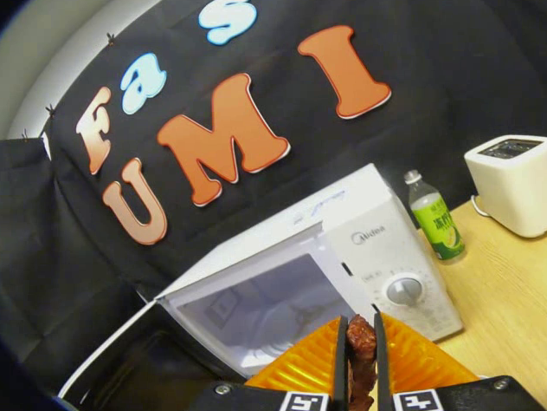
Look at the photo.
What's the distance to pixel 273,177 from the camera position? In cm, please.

74.2 centimetres

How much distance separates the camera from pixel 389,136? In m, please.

0.627 metres

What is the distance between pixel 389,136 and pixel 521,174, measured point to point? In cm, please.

38.6 centimetres

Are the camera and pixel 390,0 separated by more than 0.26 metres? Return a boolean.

true

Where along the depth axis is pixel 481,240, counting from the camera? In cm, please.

42.3 centimetres

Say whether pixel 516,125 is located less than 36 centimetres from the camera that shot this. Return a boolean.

false

